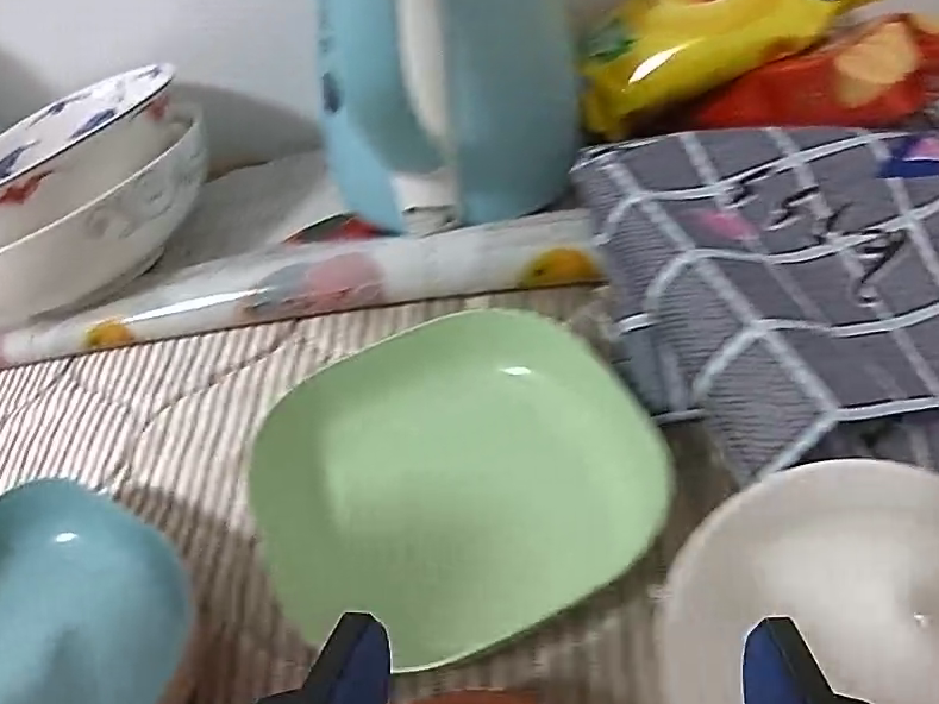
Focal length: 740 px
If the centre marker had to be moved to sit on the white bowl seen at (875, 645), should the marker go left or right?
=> Right
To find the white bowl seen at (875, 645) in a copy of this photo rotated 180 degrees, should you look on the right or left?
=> Left
